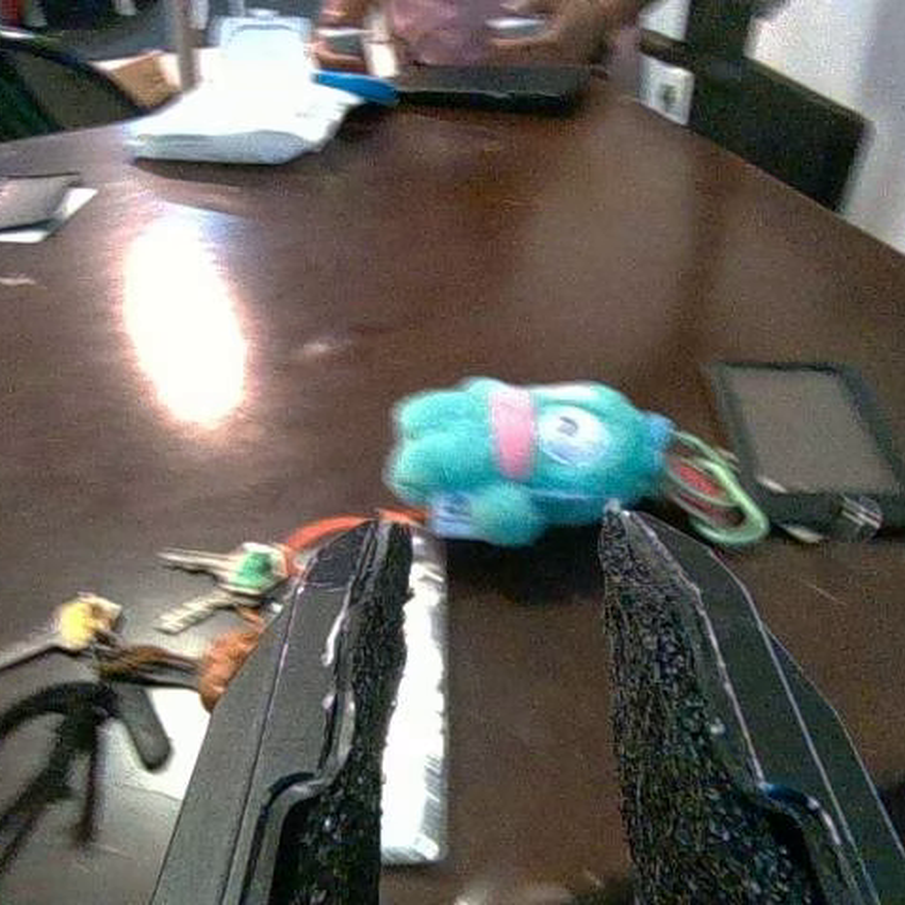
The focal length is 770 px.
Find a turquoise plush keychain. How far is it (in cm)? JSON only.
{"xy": [504, 460], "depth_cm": 26.3}
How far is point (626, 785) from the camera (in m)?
0.092
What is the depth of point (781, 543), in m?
0.280
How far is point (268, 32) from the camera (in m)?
0.596
